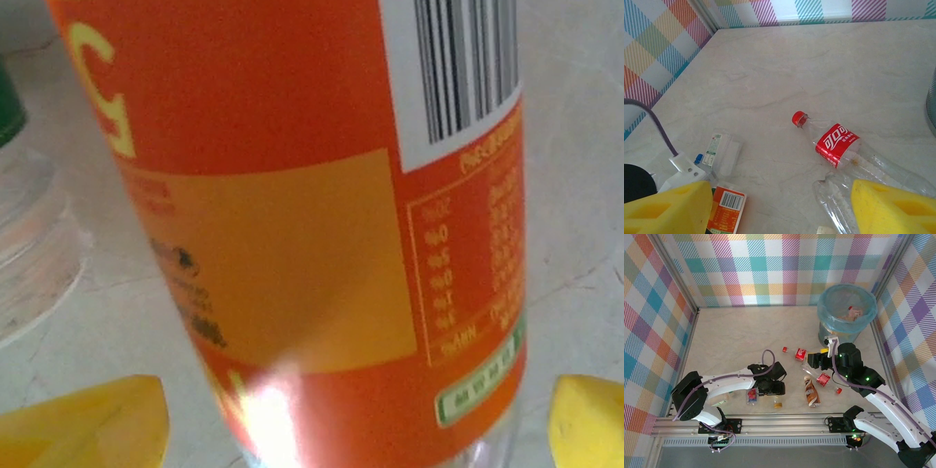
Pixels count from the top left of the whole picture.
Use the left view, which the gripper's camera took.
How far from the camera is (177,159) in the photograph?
5.6 cm

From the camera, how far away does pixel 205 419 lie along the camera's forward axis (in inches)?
5.60

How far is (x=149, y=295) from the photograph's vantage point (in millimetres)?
125

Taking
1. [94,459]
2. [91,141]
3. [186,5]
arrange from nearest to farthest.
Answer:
[186,5], [94,459], [91,141]

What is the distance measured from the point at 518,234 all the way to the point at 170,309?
83 millimetres

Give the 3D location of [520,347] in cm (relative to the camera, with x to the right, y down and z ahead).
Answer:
(3.2, 1.8, 8.3)

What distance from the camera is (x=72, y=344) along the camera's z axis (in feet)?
0.42

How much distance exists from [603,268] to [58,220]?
0.13 m

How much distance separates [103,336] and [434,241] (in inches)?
3.67

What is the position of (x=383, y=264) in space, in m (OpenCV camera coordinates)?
(0.008, 0.003, 0.060)

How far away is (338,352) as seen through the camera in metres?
0.07

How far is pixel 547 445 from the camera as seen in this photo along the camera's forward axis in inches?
6.58

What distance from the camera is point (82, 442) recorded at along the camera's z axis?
0.231ft

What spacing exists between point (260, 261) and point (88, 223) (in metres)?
0.07

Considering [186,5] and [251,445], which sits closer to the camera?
[186,5]

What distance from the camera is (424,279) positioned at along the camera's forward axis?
0.06m

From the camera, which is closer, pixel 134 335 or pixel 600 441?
pixel 600 441

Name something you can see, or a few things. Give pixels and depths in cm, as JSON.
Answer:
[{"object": "orange-labelled bottle", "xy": [265, 143], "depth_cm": 5.2}]
